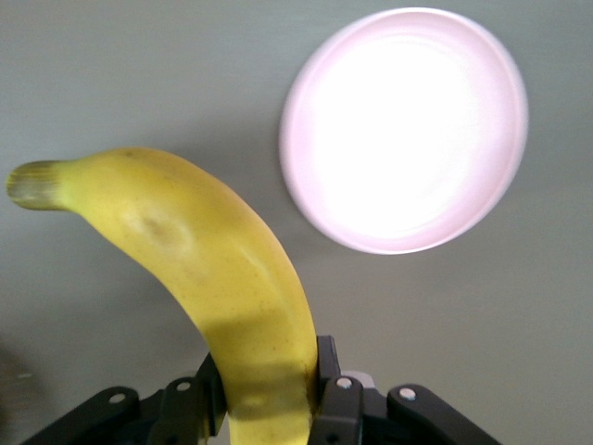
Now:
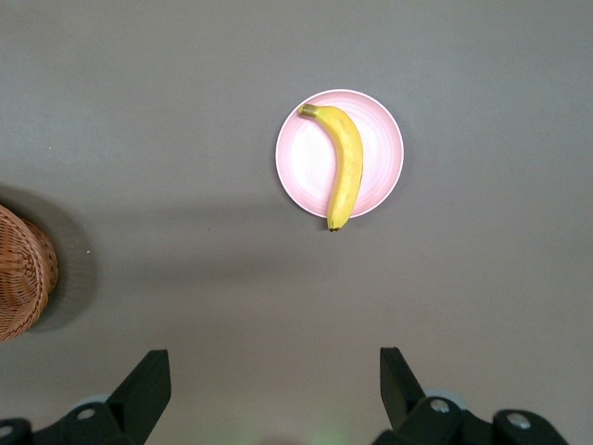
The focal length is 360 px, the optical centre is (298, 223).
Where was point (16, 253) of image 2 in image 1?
out of view
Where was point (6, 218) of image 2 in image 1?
out of view
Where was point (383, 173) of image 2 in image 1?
[483, 155]
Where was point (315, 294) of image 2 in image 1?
[391, 358]
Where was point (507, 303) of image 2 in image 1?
out of view
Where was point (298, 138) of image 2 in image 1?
[321, 125]
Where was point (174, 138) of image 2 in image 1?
hidden
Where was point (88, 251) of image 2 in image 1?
[26, 375]
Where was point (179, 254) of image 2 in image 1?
[167, 349]
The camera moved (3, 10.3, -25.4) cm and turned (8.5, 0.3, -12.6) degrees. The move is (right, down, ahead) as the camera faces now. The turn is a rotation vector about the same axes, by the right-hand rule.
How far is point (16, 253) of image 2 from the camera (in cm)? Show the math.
In image 1: out of view, so can't triangulate
Depth by eye ≈ 59.6 cm
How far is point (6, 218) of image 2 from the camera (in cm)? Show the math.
In image 1: out of view, so can't triangulate
Depth by eye ≈ 53.7 cm
